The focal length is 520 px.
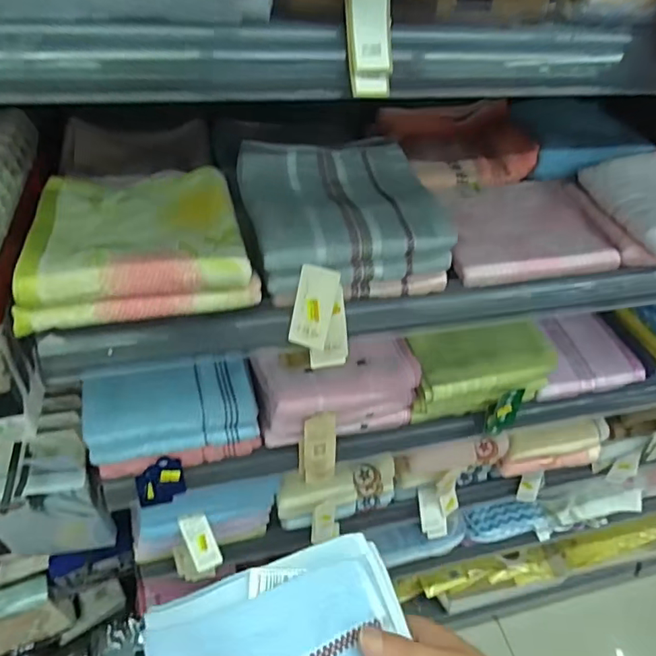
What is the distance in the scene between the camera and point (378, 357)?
66.5 cm

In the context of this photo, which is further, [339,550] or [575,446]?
[575,446]

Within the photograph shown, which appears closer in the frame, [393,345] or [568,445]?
[393,345]

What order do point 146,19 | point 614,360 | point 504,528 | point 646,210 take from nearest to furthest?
point 146,19 → point 646,210 → point 614,360 → point 504,528

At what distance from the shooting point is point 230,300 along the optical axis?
1.510 ft

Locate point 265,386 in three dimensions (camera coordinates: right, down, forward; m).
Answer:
(-0.074, 0.070, 0.626)

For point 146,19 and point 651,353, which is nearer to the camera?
point 146,19

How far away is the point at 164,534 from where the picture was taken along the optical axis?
720 millimetres

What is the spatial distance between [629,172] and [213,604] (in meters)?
0.620

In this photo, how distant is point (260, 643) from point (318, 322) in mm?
262

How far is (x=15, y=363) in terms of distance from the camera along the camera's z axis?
19.07 inches

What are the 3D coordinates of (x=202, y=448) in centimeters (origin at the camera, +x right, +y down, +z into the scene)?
(-15.0, 14.4, 62.6)

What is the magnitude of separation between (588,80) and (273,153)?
291 millimetres

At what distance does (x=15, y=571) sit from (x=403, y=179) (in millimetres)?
840

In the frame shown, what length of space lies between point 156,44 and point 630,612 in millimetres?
2233

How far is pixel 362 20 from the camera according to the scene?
0.320 m

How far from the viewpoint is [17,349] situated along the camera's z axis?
0.488 metres

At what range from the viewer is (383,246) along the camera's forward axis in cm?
47.4

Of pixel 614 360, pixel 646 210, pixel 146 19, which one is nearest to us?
pixel 146 19

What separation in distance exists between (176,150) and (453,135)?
371 mm

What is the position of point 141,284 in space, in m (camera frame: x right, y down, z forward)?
(-0.151, -0.035, 0.426)

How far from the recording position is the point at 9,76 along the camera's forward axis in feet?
0.981

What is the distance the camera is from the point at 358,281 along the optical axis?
49.5 cm
